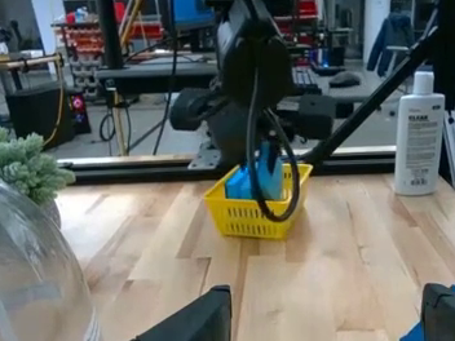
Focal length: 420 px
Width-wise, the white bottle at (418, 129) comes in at 0.067 meters.
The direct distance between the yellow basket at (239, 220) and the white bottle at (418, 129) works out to 0.305 meters.
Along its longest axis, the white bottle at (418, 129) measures 0.181 meters.
